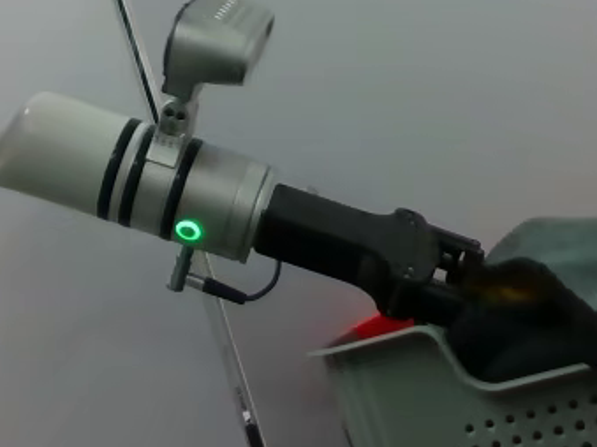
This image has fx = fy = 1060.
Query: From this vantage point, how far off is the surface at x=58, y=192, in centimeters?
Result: 58.9 centimeters
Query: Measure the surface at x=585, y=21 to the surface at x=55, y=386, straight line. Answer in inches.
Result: 18.8 inches
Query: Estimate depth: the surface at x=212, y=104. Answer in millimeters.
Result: 757 millimeters
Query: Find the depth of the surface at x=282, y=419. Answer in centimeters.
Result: 75.2 centimeters
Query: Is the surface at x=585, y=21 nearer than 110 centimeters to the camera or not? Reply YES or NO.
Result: YES
